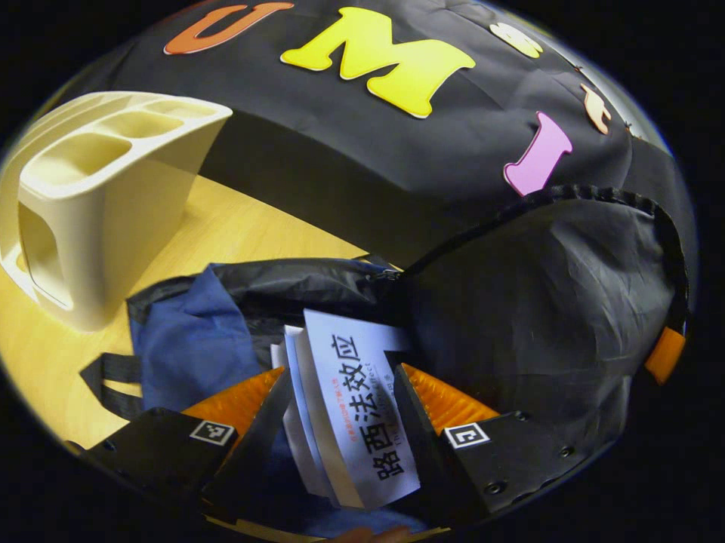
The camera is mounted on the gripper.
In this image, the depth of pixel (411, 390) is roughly 10.7 centimetres.
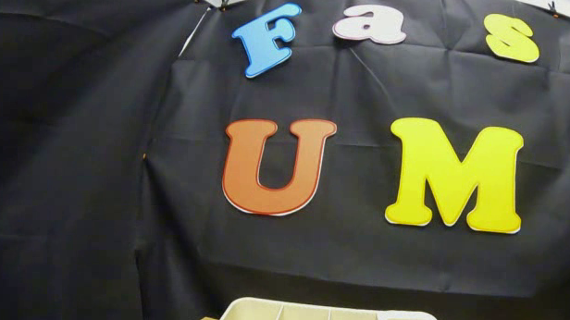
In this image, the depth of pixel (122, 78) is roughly 76.6 centimetres.
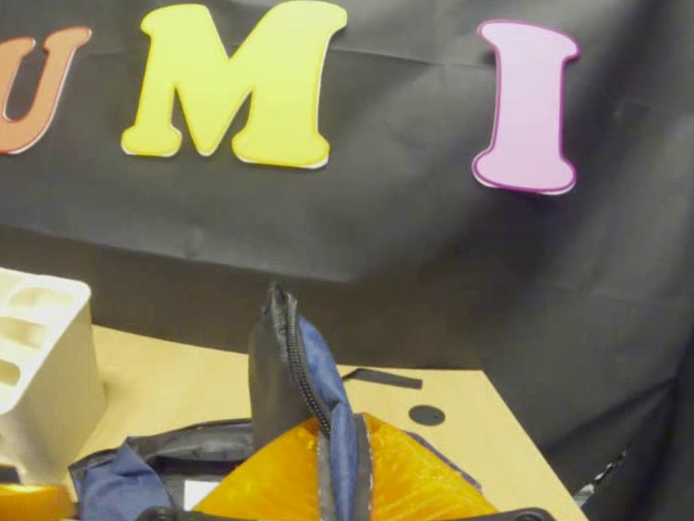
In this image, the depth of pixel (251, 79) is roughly 56.2 centimetres.
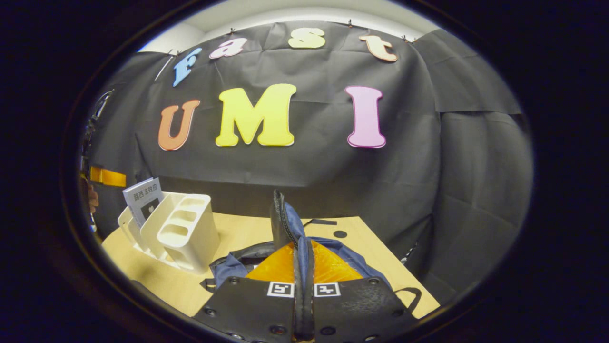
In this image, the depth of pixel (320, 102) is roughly 53.9 centimetres.
